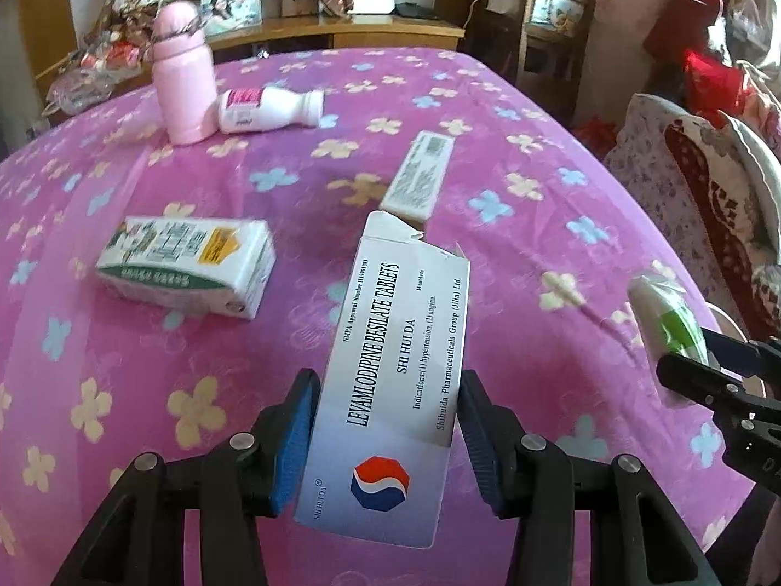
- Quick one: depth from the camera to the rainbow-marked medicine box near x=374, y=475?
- 9.4 cm
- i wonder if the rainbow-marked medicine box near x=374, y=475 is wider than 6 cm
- no
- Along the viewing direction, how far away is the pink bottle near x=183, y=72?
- 23.5 cm
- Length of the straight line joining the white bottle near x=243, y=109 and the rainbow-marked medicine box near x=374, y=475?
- 33.7 cm
